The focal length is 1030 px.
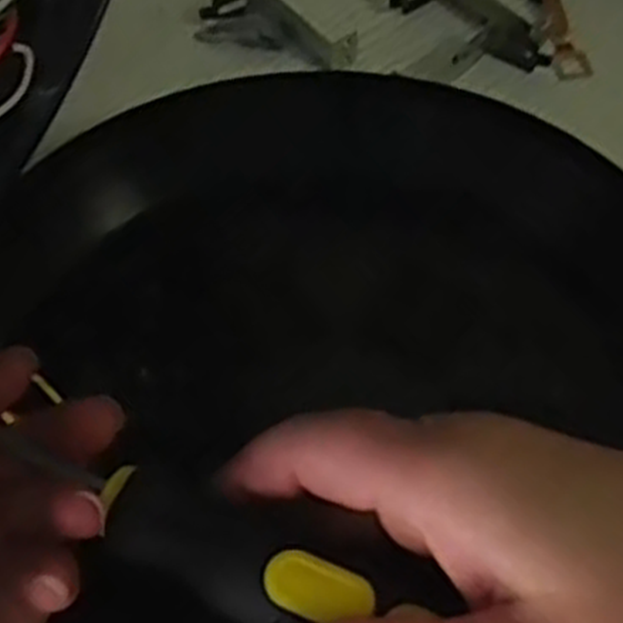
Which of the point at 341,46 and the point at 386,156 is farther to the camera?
the point at 341,46

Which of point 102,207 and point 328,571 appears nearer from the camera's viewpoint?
point 328,571

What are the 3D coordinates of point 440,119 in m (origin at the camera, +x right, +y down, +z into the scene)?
(0.046, -0.068, 0.363)

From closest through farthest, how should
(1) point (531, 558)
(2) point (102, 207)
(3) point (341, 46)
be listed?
(1) point (531, 558) < (2) point (102, 207) < (3) point (341, 46)

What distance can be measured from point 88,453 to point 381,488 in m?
0.078

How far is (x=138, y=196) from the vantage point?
35.5cm

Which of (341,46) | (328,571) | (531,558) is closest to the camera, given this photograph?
(531,558)

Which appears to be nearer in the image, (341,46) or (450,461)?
(450,461)

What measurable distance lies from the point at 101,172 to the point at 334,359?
0.337 ft

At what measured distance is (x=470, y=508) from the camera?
19.0 centimetres

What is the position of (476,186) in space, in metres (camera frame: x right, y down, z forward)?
(0.058, -0.044, 0.363)

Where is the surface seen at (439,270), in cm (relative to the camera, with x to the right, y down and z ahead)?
(4.5, -1.5, 36.3)

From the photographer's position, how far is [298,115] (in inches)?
14.34

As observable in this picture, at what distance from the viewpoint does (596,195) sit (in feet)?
1.125

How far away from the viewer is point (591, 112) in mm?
432

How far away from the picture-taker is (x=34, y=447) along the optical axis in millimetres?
248

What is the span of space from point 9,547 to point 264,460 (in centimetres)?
6.5

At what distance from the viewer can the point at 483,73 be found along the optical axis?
1.449 feet

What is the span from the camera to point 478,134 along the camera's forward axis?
35.9 cm

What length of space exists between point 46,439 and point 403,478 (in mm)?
95

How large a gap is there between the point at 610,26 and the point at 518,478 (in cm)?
31.1

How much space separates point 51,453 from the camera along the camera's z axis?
246 millimetres

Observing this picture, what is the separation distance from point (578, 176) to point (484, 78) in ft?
0.370
